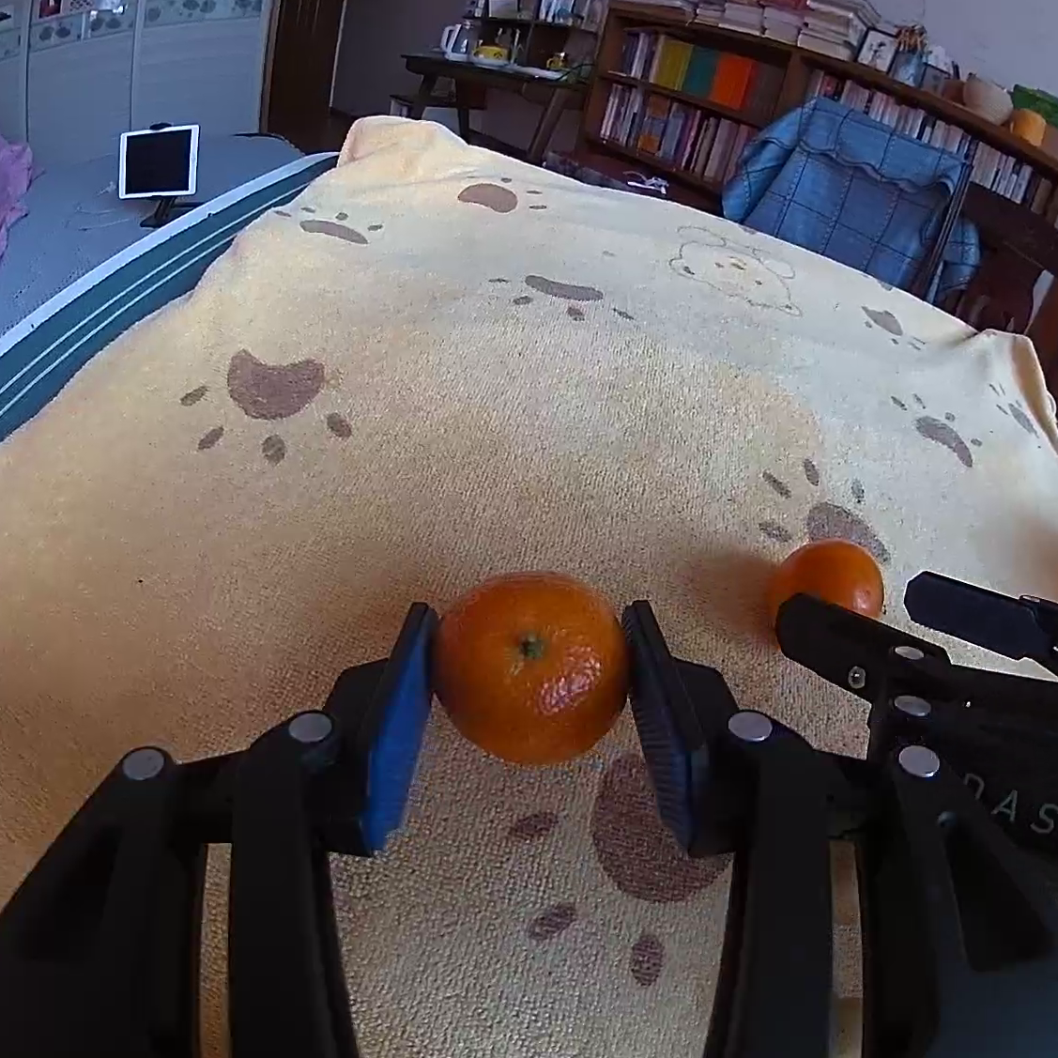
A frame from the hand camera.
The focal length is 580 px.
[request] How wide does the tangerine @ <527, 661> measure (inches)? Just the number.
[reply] 1.5
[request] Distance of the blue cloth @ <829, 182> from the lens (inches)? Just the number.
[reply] 44.2
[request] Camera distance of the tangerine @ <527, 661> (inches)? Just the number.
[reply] 3.9
